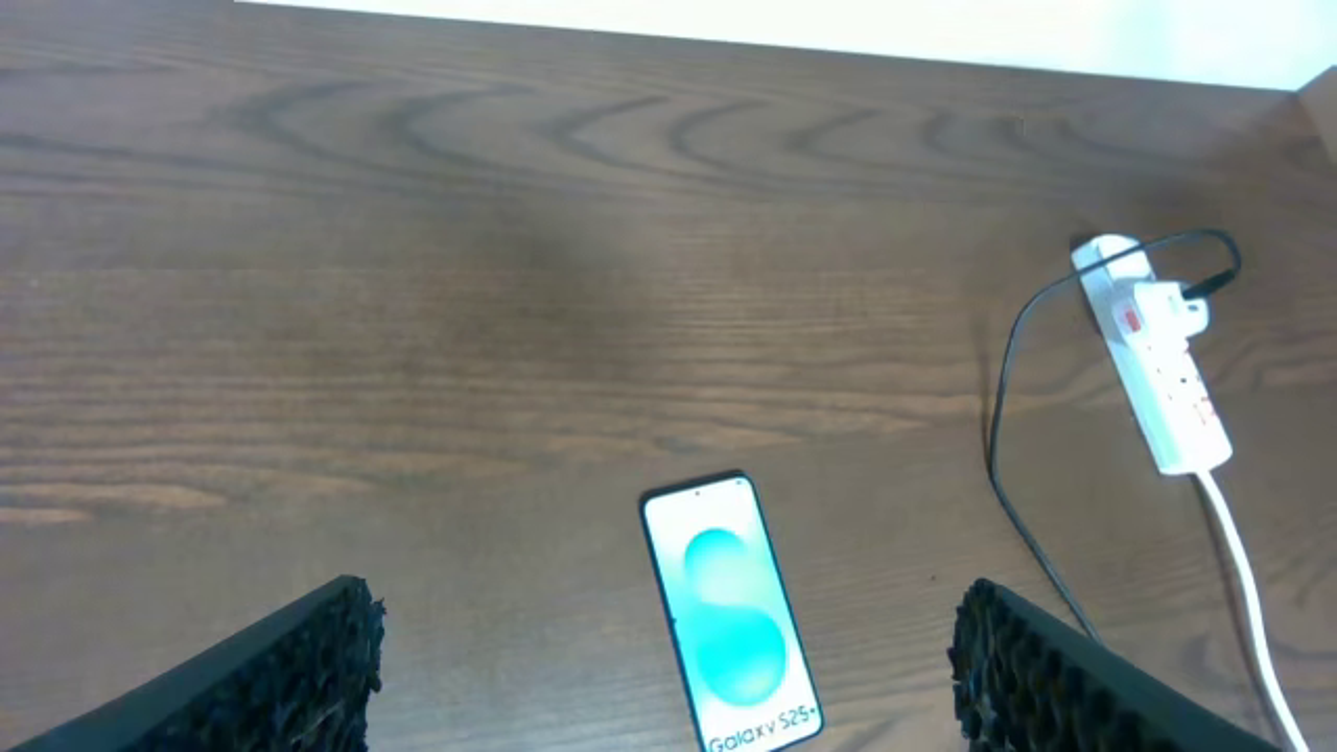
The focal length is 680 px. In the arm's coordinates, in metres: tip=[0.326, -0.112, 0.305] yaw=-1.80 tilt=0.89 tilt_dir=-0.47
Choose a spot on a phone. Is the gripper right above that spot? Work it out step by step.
Phone: pixel (755, 702)
Going straight down, the gripper lands at: (511, 646)
Offset right in the image ≈ 0.140 m
Offset up in the image ≈ -0.029 m
Image right, in the arm's axes = (cos(yaw), sin(yaw)) = (cos(-1.80), sin(-1.80)) = (-0.227, -0.974)
Image up, in the arm's axes = (-sin(yaw), cos(yaw)) = (0.974, -0.227)
Move = offset right × image right + offset up × image up = 0.140 × (-0.227, -0.974) + (-0.029) × (0.974, -0.227) = (-0.060, -0.130) m
Goal = tip + move = (0.326, -0.112) + (-0.060, -0.130) = (0.266, -0.242) m
Distance to move = √((-0.060)² + (-0.130)²) = 0.143 m
Lined up (within 0.02 m)? 0.143 ≥ 0.02, so no
